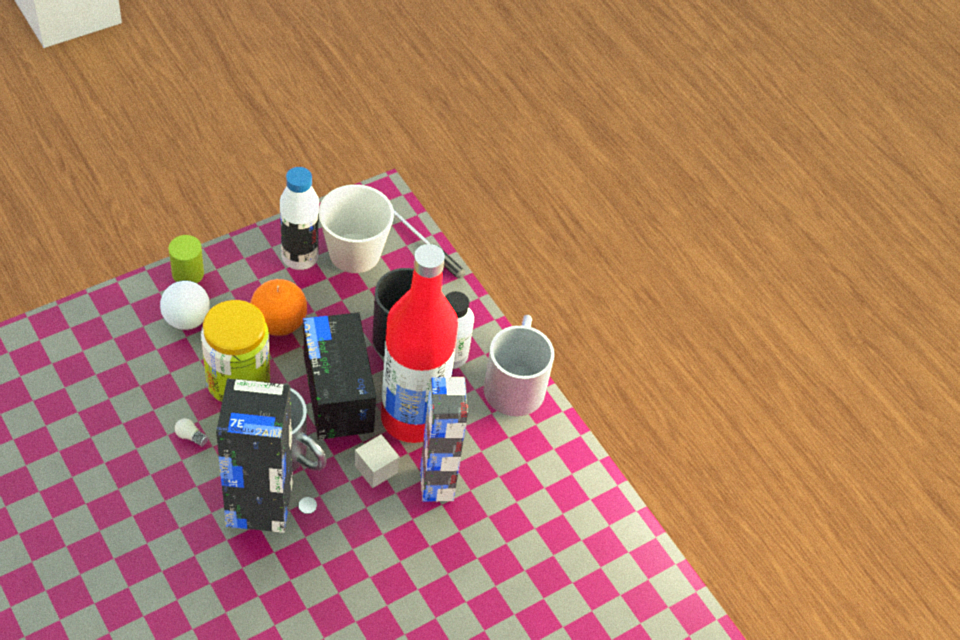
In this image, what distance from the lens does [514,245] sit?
103.72 inches

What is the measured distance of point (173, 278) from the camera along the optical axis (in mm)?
1768

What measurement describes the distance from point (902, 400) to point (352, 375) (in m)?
1.259

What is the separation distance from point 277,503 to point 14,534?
291 millimetres

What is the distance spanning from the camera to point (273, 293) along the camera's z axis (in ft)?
5.553

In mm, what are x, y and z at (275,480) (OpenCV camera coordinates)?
(-212, 167, 1486)

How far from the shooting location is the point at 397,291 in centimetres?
172.7

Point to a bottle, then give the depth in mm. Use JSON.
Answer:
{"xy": [299, 220], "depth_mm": 1719}

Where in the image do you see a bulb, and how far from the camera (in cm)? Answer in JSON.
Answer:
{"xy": [190, 432], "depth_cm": 162.2}

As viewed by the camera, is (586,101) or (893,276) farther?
(586,101)

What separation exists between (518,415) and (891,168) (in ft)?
4.727

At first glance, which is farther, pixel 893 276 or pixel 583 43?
pixel 583 43

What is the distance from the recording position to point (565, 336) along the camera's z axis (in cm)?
252.3

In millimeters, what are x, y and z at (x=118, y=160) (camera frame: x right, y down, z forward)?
(-673, -297, 2666)

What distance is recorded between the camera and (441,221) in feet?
8.700

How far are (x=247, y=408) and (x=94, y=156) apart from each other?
1381 mm

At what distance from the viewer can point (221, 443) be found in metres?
1.433

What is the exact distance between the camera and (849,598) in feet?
7.455

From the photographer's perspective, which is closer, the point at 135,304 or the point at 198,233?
the point at 135,304
